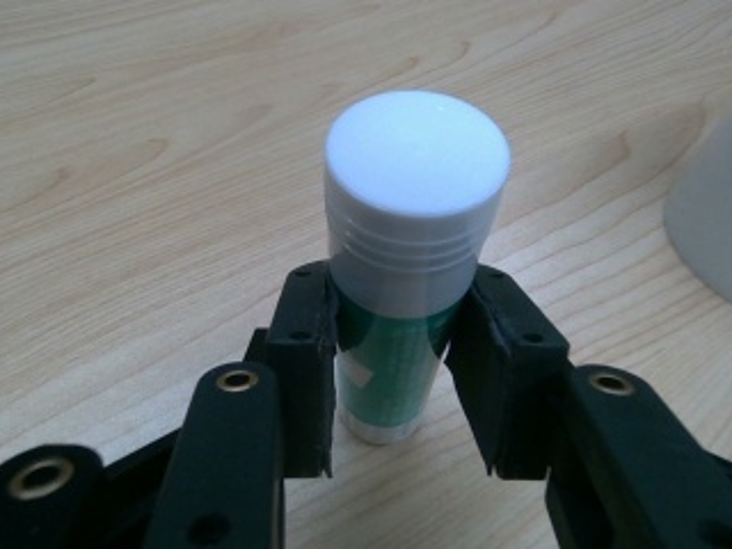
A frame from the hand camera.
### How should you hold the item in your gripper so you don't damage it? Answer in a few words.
Grip its sides gently but firmly.

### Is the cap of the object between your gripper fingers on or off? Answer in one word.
On

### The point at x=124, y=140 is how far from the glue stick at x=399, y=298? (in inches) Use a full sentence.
Measured in 3D, the distance from the glue stick at x=399, y=298 to the point at x=124, y=140 is 7.4 inches.

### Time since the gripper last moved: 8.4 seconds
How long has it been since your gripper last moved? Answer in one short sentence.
My gripper last moved 8.4 seconds ago.

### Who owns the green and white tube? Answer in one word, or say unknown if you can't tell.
Unknown

